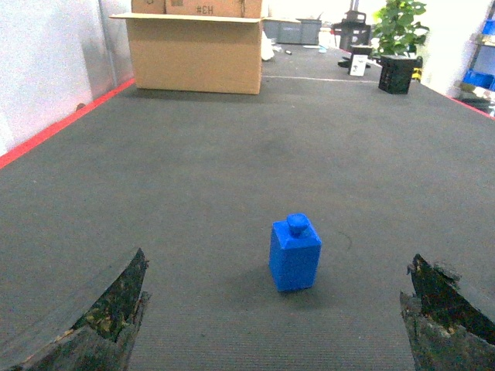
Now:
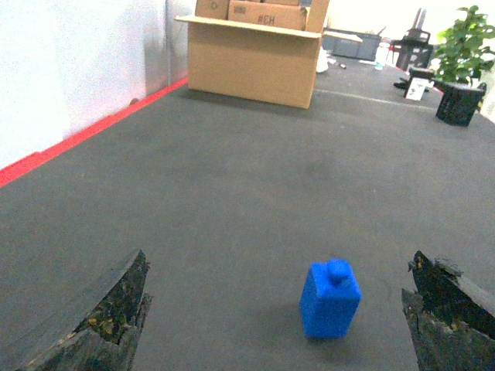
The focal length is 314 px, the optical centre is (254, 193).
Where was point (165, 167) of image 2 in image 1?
[121, 164]
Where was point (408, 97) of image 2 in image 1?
[352, 74]
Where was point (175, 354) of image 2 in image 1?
[154, 328]
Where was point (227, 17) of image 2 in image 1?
[165, 11]
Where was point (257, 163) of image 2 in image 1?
[214, 148]
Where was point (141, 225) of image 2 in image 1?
[104, 219]
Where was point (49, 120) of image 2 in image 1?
out of view
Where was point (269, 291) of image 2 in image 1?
[239, 258]
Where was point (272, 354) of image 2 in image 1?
[248, 312]
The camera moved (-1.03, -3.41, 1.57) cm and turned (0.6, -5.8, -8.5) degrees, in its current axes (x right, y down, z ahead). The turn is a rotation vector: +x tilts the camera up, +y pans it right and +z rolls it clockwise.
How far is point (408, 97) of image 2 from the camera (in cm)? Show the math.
Same point in image 1: (352, 74)
Lens distortion: small
Without the rotation = (352, 74) rotated by (-0.6, 5.8, 8.5) degrees = (405, 92)
Disparity in y = 92 − 97 = -5 px, too small to triangulate
Depth by eye ≈ 152.4 cm
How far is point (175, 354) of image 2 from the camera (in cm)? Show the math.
Same point in image 1: (154, 328)
Lens distortion: small
Without the rotation = (154, 328) rotated by (-0.6, 5.8, 8.5) degrees = (169, 314)
Disparity in y = 314 − 354 = -40 px
Pixels from centre = 314 − 193 = 121 px
Depth = (focal length × move down − pixels from centre × move ahead) ÷ disparity = (314 × (-3.41) − 121 × 1.57) ÷ (-40) = (-1070.74 − 189.97) ÷ (-40) = -1260.71 ÷ (-40) = 31.5 cm
